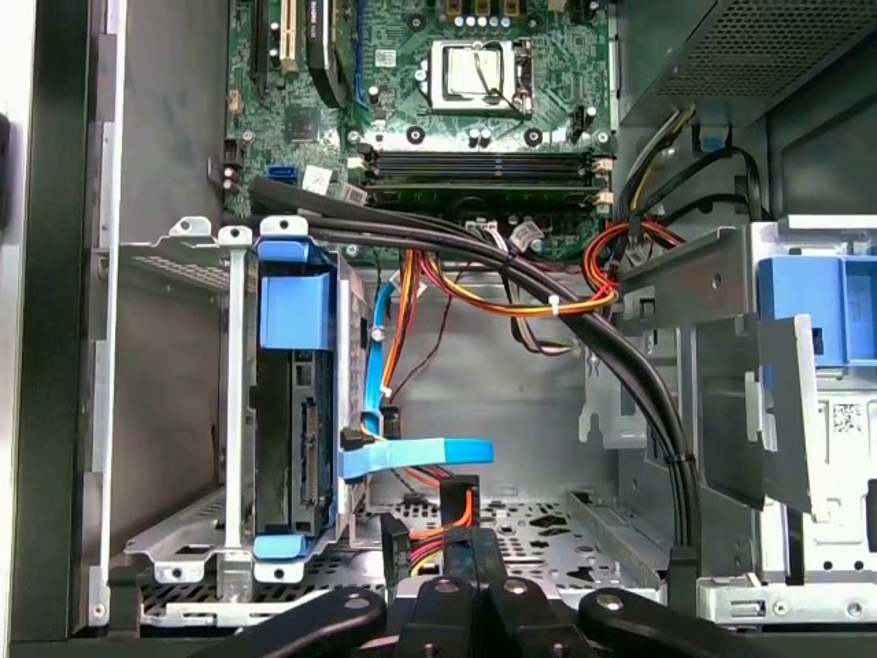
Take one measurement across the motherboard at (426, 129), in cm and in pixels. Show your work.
Actual span ≈ 24.2 cm
Endpoints: (228, 129), (610, 129)
Span in pixels = 610 − 228 = 382 px
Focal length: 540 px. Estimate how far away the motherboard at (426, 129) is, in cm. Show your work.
Depth = focal length × actual span / span in pixels = 540 × 24.2 / 382 = 34.2 cm
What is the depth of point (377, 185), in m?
0.304
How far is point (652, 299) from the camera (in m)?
0.284
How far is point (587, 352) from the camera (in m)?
0.292
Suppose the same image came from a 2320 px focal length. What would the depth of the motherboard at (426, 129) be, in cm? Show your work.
Depth = focal length × actual span / span in pixels = 2320 × 24.2 / 382 = 147.0 cm
